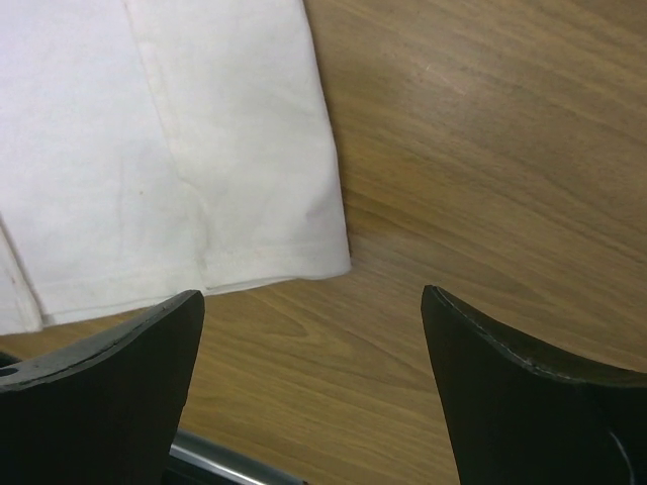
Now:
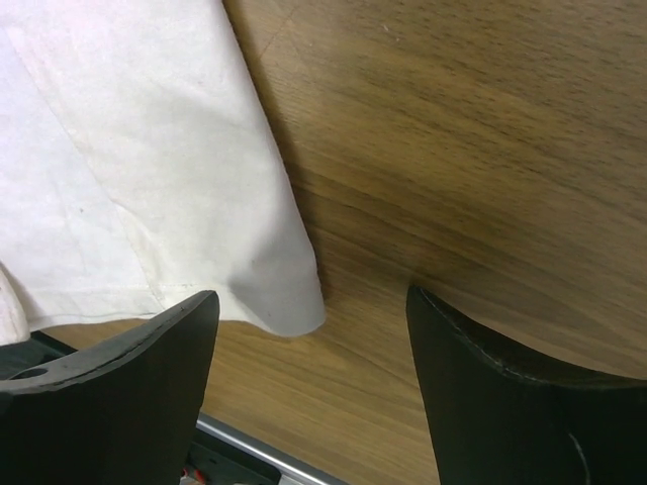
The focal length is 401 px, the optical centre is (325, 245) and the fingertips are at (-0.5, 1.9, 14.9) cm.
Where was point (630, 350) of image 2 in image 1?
[546, 305]
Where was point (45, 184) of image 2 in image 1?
[113, 169]
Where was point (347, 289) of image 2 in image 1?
[360, 278]
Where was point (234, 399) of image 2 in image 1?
[238, 411]
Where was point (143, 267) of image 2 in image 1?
[194, 238]
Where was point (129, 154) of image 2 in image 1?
[211, 138]
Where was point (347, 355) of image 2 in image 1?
[353, 340]
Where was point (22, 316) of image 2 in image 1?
[36, 310]
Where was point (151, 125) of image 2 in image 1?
[237, 116]
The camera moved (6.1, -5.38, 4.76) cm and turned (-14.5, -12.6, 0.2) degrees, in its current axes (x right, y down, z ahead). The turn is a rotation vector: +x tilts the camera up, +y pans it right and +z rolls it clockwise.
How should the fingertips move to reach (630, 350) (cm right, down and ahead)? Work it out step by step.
In image 1: (546, 305)
Lens distortion: small
Without the rotation = (546, 305) rotated by (14.5, 12.6, -0.2) degrees = (677, 203)
Disparity in y = 203 − 350 = -147 px
Pixels from centre = 203 − 245 = -42 px
Depth = (focal length × move down − pixels from centre × move ahead) ÷ disparity = (401 × (-5.38) − (-42) × 4.76) ÷ (-147) = (-2157.38 − (-199.92)) ÷ (-147) = -1957.46 ÷ (-147) = 13.3 cm
Right of the camera ≈ 10.3 cm
Down from the camera ≈ 3.5 cm
From the fingertips = (right, down, depth) − fingertips = (10.3, 3.5, 13.3) − (-0.5, 1.9, 14.9) = (10.8, 1.6, -1.6) cm
Is that point where the fingertips would close? no
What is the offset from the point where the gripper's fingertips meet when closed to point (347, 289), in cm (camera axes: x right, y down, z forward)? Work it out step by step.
In image 1: (360, 278)
Lens distortion: small
Without the rotation = (360, 278) rotated by (14.5, 12.6, -0.2) degrees = (454, 174)
Disparity in y = 174 − 289 = -115 px
Pixels from centre = 174 − 245 = -71 px
Depth = (focal length × move down − pixels from centre × move ahead) ÷ disparity = (401 × (-5.38) − (-71) × 4.76) ÷ (-115) = (-2157.38 − (-337.96)) ÷ (-115) = -1819.42 ÷ (-115) = 15.8 cm
Right of the camera = (x − centre x) × depth ÷ focal length = (347 − 325) × 15.8 ÷ 401 = 0.9 cm
Down from the camera = (y − centre y) × depth ÷ focal length = (289 − 245) × 15.8 ÷ 401 = 1.7 cm
From the fingertips = (right, down, depth) − fingertips = (0.9, 1.7, 15.8) − (-0.5, 1.9, 14.9) = (1.4, -0.2, 0.9) cm
Is that point where the fingertips would close? maybe
